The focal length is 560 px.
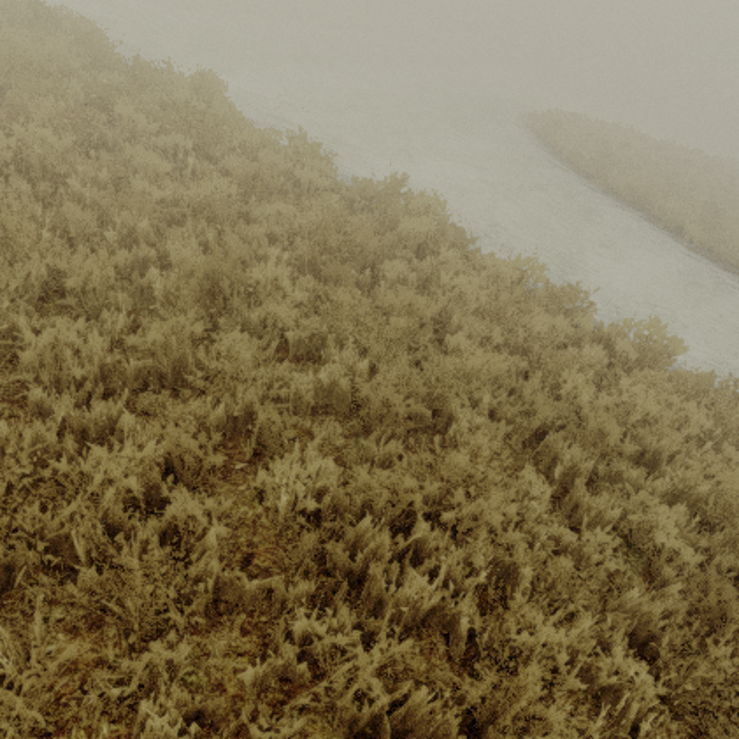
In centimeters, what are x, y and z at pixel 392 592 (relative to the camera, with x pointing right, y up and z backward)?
(15, -132, -326)

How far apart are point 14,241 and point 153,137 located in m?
3.93

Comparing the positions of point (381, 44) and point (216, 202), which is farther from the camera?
point (381, 44)

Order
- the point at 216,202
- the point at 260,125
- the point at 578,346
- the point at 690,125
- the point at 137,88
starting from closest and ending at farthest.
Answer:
the point at 216,202 → the point at 578,346 → the point at 137,88 → the point at 260,125 → the point at 690,125

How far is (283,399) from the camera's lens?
4667 mm

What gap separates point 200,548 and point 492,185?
41.8 ft

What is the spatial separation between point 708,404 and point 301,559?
16.8 feet

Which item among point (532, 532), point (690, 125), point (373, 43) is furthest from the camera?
point (690, 125)

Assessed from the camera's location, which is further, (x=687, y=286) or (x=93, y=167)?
(x=687, y=286)

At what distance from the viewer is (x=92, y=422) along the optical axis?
3889 mm

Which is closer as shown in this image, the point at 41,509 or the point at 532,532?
the point at 41,509

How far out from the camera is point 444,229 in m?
8.06

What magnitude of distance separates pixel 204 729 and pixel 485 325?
4688 mm

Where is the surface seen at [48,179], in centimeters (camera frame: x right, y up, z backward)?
(-349, 207, -665)

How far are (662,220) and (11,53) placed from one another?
48.9 feet

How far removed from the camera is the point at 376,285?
6797 mm

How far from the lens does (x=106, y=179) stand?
21.9 ft

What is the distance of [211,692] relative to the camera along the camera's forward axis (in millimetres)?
2917

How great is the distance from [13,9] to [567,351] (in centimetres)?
1139

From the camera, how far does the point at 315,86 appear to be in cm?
1705

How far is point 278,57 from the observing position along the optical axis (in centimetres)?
1910

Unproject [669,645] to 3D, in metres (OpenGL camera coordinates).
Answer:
(2.00, -1.83, -3.49)
